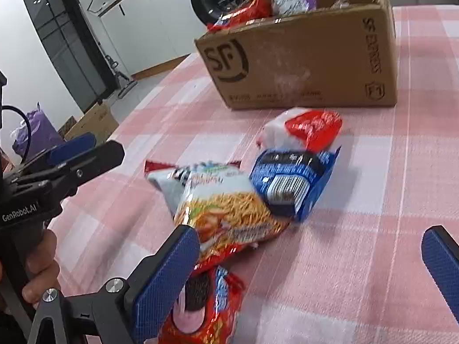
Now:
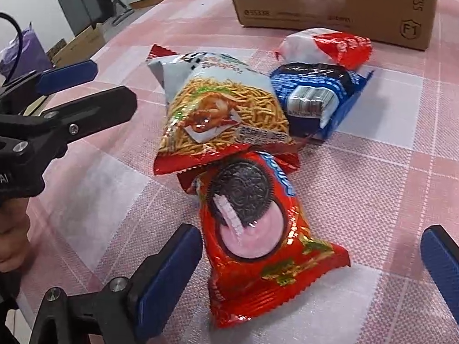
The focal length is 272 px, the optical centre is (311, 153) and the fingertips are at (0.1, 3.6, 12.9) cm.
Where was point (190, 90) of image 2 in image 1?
[184, 212]
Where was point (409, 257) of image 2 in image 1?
[380, 309]
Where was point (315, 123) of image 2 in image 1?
[291, 208]
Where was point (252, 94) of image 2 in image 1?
[235, 200]
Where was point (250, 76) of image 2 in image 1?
[231, 182]
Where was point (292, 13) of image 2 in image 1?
[270, 95]
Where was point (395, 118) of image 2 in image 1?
[365, 185]
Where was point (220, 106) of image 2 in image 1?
[211, 221]
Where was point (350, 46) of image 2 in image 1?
[317, 129]
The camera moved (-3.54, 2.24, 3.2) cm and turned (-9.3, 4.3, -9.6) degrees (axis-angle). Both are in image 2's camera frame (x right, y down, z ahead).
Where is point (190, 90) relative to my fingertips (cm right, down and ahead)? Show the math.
In image 1: (184, 212)
Lens distortion: too large to triangulate
Estimated depth ≈ 11.4 cm
Right of the camera ≈ -5.6 cm
Down from the camera ≈ -2.9 cm
Offset = (right, down, depth) − fingertips = (-5.6, -2.9, 11.4) − (0.1, 3.6, 12.9) = (-5.7, -6.5, -1.5) cm
Would the fingertips close on that exact spot? no
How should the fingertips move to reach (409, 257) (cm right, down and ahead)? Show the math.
In image 1: (380, 309)
Lens distortion: large, but it has little effect on this depth
Without the rotation = (380, 309) rotated by (9.3, -4.3, 9.6) degrees = (333, 260)
Disparity in x = 333 − 409 = -76 px
Pixels from centre = 333 − 311 = 22 px
Depth = (focal length × move right − pixels from centre × move ahead) / disparity = (272 × (-3.54) − 22 × 3.2) / (-76) = (-962.88 − 70.4) / (-76) = -1033.28 / (-76) = 13.6 cm
Right of the camera ≈ 5.5 cm
Down from the camera ≈ 5.8 cm
Offset = (right, down, depth) − fingertips = (5.5, 5.8, 13.6) − (0.1, 3.6, 12.9) = (5.4, 2.2, 0.7) cm
Would the fingertips close on that exact spot? no
